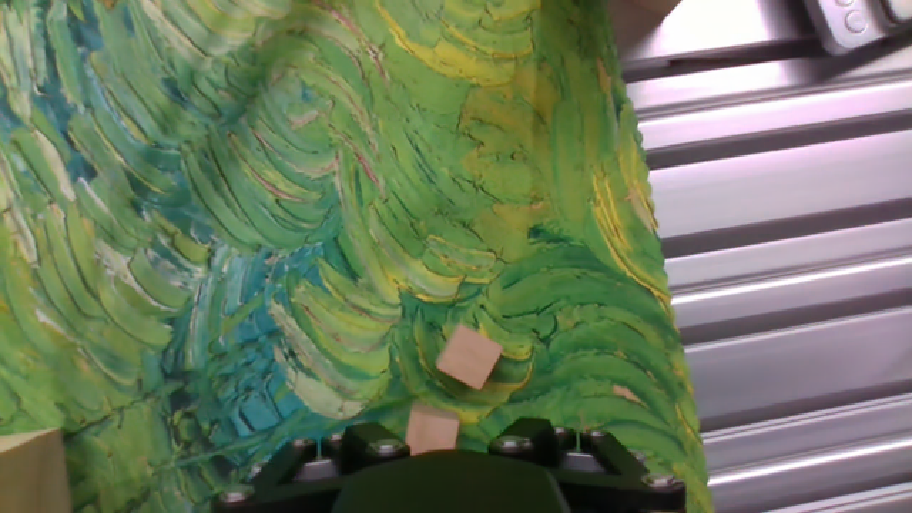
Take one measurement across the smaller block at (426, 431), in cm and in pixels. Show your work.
Actual size ≈ 1.9 cm
Edge pixels: (408, 428), (456, 436)
Size in pixels = √((456 − 408)² + (436 − 428)²) = 49 px
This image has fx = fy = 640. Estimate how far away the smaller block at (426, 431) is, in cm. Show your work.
Depth = focal length × actual size ÷ size in pixels = 640 × 1.9 ÷ 49 = 24.8 cm
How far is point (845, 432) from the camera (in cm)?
28.8
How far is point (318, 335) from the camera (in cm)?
27.4
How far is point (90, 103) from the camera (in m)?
0.27
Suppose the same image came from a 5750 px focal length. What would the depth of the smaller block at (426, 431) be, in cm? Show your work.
Depth = focal length × actual size ÷ size in pixels = 5750 × 1.9 ÷ 49 = 223.0 cm
